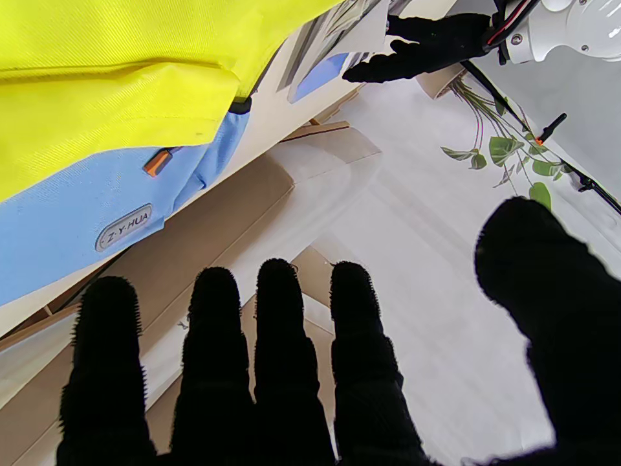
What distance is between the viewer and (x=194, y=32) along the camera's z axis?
7.46 inches

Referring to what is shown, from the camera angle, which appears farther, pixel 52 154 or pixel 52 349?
pixel 52 349

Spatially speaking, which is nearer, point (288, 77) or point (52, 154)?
point (52, 154)

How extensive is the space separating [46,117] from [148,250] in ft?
1.348

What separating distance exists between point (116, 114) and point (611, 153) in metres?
1.146

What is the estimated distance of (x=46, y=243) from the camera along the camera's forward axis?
227mm

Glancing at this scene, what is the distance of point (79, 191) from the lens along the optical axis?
0.219 metres

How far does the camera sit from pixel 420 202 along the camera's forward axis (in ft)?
2.445

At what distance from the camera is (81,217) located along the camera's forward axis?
0.236 m

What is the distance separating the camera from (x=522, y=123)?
974 mm

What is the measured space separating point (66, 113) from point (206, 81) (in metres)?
0.086

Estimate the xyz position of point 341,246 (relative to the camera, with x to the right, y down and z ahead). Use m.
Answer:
(0.053, 0.024, 0.618)

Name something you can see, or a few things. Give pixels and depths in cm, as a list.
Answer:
- yellow fabric [76,64]: 15.0 cm

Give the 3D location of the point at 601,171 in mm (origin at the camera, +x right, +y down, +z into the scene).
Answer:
(786, -167, 940)

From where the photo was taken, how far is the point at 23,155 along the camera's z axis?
0.493 ft

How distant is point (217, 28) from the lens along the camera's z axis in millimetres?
200

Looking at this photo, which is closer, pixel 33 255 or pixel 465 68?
pixel 33 255

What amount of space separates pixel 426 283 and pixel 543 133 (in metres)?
0.654
